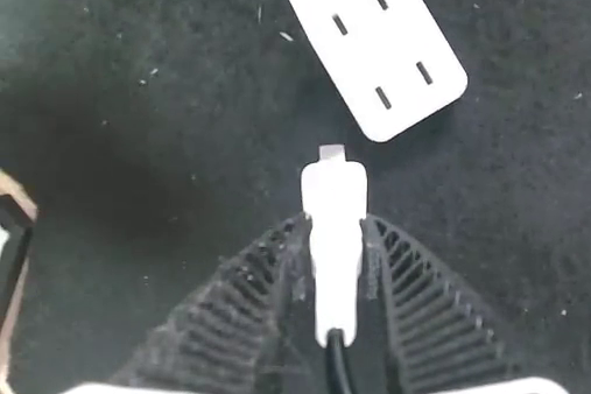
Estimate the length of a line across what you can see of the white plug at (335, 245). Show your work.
True size: about 1.2 cm
Opposite edges: (310, 245), (361, 245)
Size in the image = 361 - 310 = 51 px
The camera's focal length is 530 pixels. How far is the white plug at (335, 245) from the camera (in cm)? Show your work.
Depth = focal length * true size / size in the image = 530 * 1.2 / 51 = 12.5 cm
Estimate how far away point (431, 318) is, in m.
0.093
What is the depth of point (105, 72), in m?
0.153
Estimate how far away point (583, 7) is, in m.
0.148
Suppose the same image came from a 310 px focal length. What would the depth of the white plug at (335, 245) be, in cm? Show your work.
Depth = focal length * true size / size in the image = 310 * 1.2 / 51 = 7.3 cm
